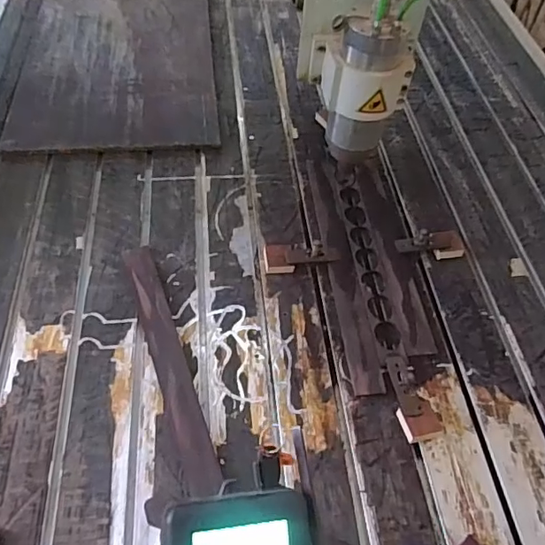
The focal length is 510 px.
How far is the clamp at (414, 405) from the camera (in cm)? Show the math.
Opposite edges: (387, 356), (429, 439)
Real size ≈ 13.9 cm
Size in pixels = √((429 − 387)² + (439 − 356)²) = 93 px
Distance from the camera = focal length × real size ÷ size in pixels = 510 × 13.9 ÷ 93 = 76.2 cm
